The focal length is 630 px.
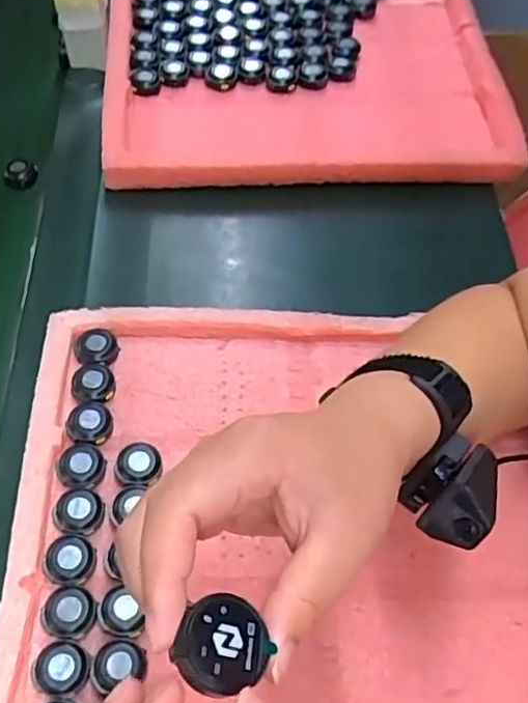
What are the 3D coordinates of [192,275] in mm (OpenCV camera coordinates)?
(-61, -63, 540)

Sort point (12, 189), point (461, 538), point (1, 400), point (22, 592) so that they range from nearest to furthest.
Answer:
point (461, 538), point (22, 592), point (1, 400), point (12, 189)

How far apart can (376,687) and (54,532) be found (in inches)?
8.31

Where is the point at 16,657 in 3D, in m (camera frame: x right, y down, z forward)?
(-0.137, 0.169, 0.329)

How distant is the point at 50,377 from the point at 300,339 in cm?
18.4

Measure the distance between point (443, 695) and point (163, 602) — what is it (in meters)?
0.245

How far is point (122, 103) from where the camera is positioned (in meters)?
0.607

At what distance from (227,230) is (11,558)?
12.80 inches

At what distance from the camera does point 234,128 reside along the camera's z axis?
2.097 feet

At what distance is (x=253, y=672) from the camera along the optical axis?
18.6 cm

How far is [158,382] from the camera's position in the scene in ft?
1.487

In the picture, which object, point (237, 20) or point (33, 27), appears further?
point (237, 20)

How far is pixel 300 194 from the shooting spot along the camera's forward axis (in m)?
0.593

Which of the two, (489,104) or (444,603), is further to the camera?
(489,104)

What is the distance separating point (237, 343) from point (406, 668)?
0.244 m

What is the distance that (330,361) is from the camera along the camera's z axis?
18.87 inches

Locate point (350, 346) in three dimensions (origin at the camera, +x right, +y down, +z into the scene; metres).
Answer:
(0.064, -0.002, 0.483)

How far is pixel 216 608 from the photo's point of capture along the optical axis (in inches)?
7.58

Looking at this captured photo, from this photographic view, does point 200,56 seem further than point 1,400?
Yes

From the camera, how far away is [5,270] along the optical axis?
54.5cm

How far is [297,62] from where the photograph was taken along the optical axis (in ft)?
2.213

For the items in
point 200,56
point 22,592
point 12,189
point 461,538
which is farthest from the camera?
point 200,56

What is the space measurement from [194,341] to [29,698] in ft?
0.848
